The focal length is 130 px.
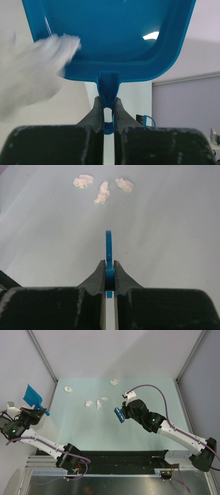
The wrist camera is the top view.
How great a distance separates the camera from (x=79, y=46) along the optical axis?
12.3 centimetres

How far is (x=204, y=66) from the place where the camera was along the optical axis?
934 millimetres

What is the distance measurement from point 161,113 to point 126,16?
3.718 feet

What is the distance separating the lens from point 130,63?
0.121 m

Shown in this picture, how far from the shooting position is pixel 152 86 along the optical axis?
1.279 meters

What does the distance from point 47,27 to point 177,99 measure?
1163 mm

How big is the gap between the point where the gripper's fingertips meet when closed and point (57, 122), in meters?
0.345

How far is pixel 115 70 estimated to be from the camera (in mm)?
120

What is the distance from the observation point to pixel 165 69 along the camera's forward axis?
109 millimetres

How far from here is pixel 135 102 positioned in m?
0.883

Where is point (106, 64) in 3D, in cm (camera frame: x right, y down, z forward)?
(-0.4, -1.8, 12.3)

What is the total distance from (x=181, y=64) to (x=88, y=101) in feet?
2.467

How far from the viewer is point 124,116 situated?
0.305ft

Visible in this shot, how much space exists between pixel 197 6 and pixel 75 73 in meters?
0.700

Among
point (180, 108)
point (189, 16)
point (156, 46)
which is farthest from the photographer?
point (180, 108)

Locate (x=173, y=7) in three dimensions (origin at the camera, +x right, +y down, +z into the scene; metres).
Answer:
(0.049, -0.061, 0.105)

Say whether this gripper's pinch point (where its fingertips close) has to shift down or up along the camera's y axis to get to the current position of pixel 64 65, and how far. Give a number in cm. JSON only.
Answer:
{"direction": "up", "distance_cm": 3.4}

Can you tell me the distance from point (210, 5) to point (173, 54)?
0.676 m

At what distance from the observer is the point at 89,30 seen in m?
0.117

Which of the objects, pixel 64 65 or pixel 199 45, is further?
pixel 199 45

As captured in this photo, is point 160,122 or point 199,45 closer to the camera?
point 199,45

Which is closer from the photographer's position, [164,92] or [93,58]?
[93,58]

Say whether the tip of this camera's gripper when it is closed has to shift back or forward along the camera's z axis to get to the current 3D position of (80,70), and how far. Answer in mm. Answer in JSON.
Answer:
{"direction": "back", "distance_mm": 29}

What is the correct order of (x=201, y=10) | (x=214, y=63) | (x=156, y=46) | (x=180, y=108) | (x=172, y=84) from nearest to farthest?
1. (x=156, y=46)
2. (x=201, y=10)
3. (x=214, y=63)
4. (x=180, y=108)
5. (x=172, y=84)

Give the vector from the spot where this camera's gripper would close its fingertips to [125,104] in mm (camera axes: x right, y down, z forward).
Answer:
(83, 100, 627)

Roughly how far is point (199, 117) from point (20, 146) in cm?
115.6

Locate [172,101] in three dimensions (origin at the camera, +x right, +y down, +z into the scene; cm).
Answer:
(51.2, 14.7, 111.3)
